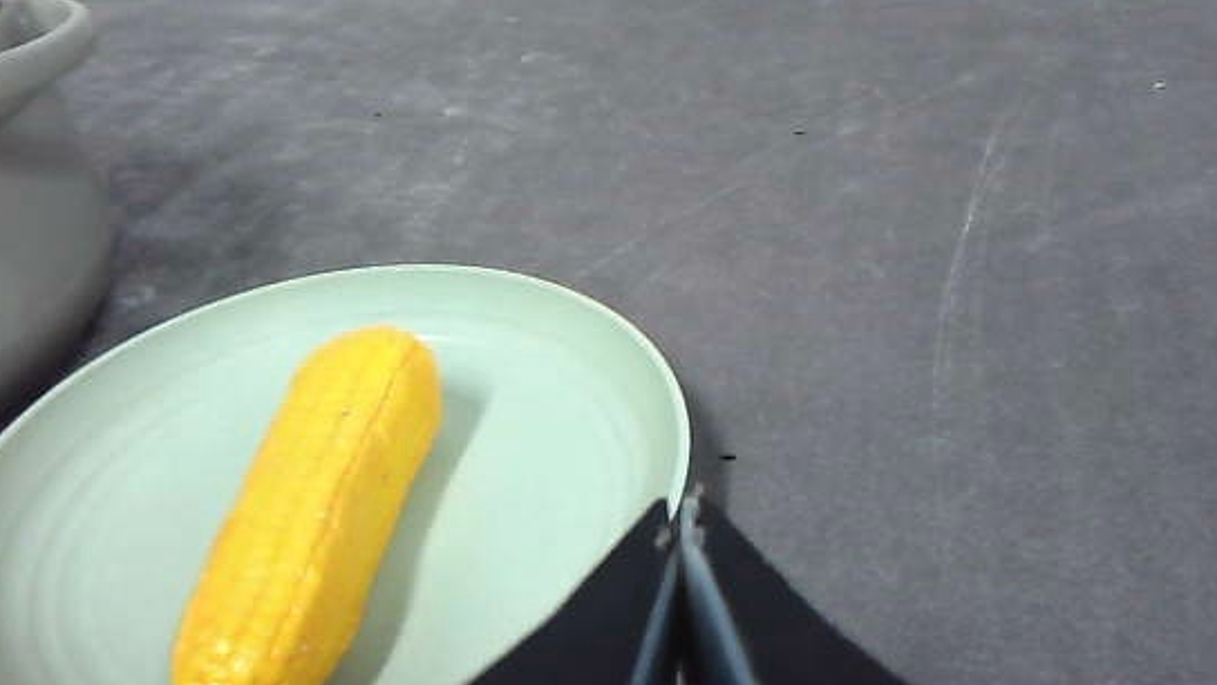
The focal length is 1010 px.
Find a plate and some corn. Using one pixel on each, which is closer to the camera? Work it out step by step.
Plate: at (555, 401), depth ≈ 33.1 cm
Corn: at (318, 511), depth ≈ 24.9 cm
Comparison: 24.9 < 33.1
Closer to the camera: corn
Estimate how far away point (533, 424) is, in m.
0.326
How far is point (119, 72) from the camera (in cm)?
60.6
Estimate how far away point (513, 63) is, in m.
0.604
